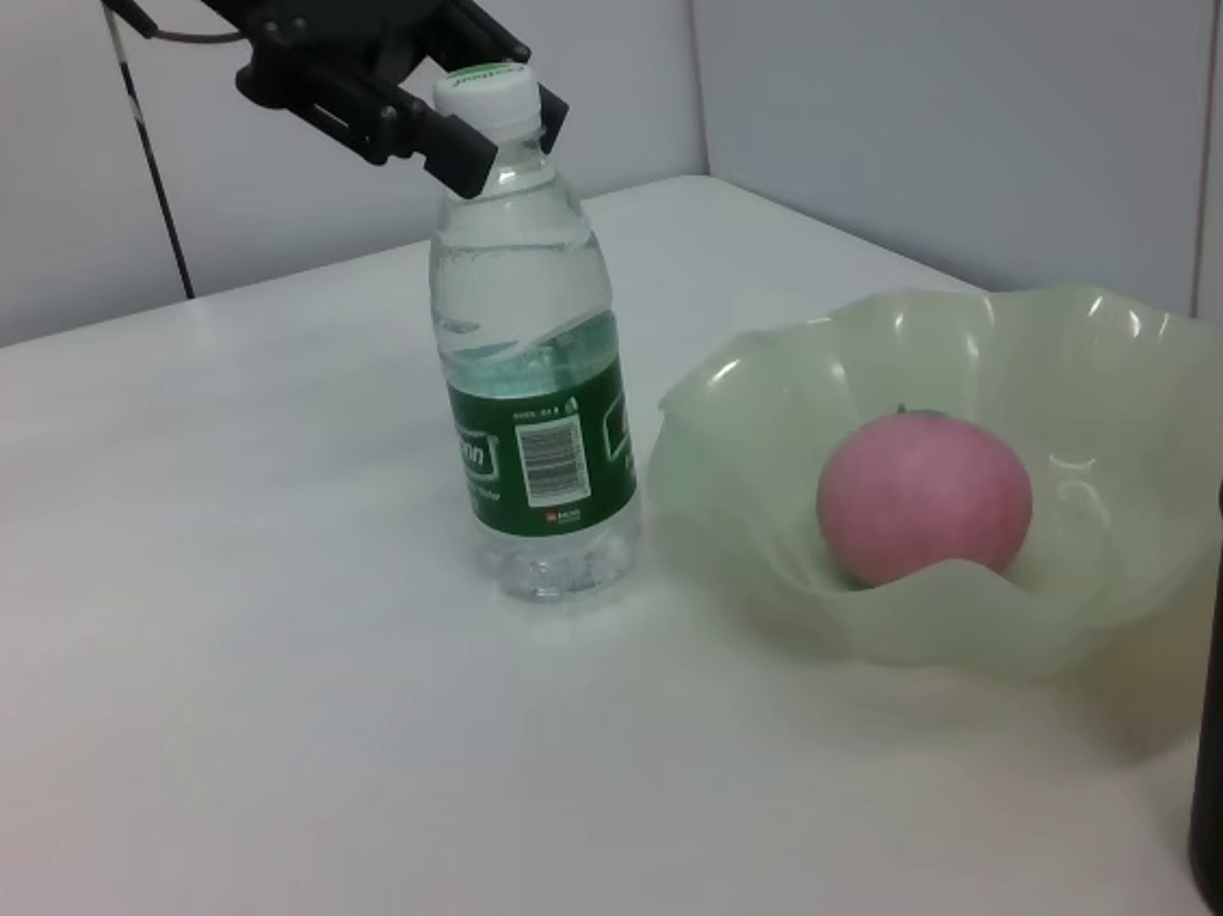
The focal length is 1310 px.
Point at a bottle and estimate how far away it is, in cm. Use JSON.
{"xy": [522, 282], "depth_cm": 40.9}
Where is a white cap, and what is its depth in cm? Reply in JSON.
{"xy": [492, 98], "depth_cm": 39.2}
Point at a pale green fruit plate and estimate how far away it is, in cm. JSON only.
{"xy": [1122, 401], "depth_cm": 48.3}
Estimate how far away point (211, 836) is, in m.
0.38
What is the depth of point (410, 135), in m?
0.39
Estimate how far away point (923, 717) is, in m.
0.39
